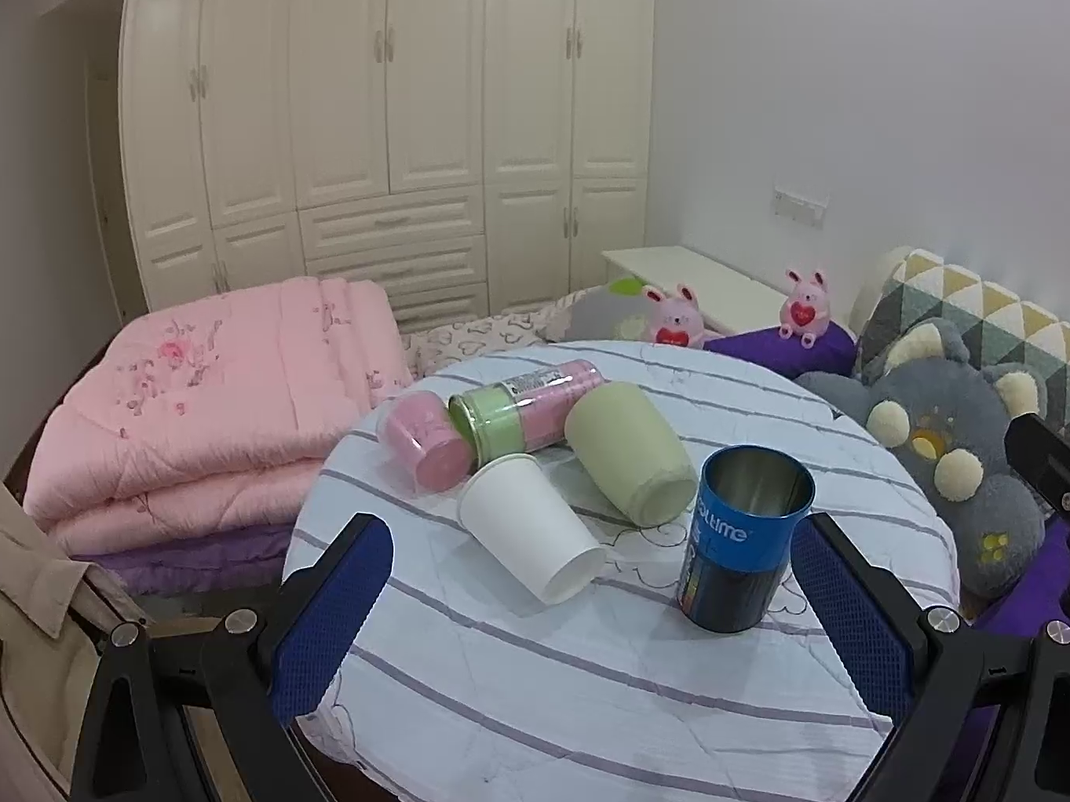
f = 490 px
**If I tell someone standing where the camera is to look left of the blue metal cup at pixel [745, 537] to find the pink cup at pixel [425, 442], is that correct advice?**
Yes.

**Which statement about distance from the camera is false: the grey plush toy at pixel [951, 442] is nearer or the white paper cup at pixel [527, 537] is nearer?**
The grey plush toy is nearer.

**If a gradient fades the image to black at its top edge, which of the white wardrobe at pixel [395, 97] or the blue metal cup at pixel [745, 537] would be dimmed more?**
The white wardrobe.

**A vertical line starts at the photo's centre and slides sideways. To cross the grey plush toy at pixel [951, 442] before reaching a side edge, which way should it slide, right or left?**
Right.

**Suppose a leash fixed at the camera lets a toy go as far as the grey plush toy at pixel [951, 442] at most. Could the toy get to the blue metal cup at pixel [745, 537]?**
Yes.

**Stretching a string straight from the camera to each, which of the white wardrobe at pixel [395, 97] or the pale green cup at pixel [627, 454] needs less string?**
The pale green cup.

